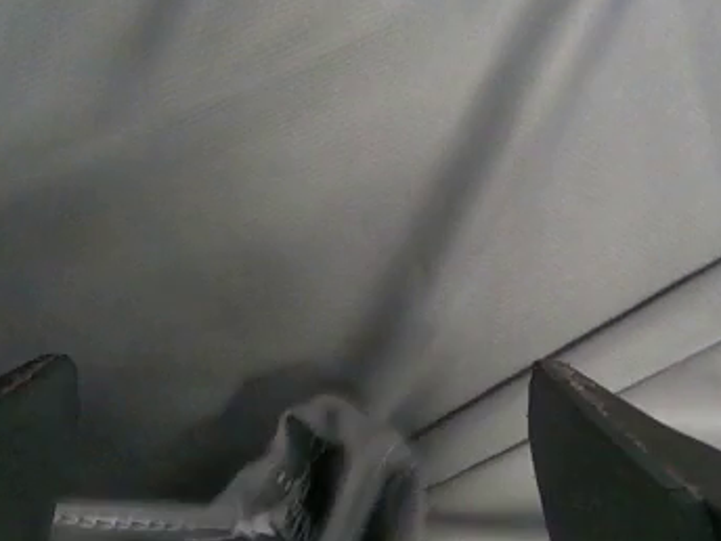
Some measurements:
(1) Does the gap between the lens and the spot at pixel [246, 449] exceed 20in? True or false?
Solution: False.
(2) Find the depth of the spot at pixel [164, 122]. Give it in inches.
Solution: 6.1in.
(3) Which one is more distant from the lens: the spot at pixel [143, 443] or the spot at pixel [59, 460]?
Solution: The spot at pixel [143, 443].
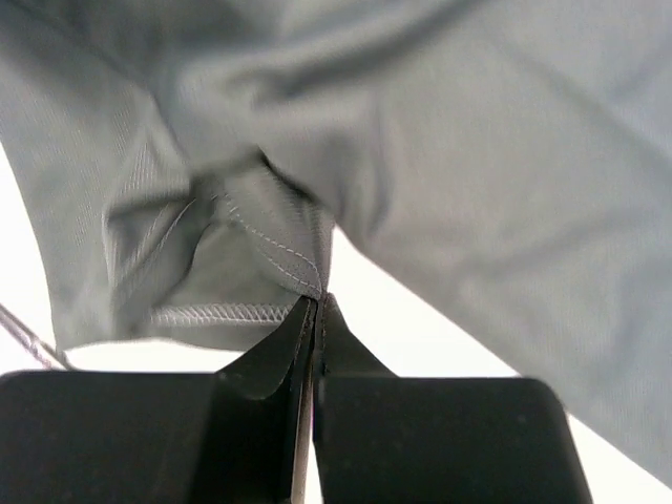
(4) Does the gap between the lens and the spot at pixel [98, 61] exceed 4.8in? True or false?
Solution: True.
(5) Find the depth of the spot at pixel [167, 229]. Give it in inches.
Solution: 6.4in.
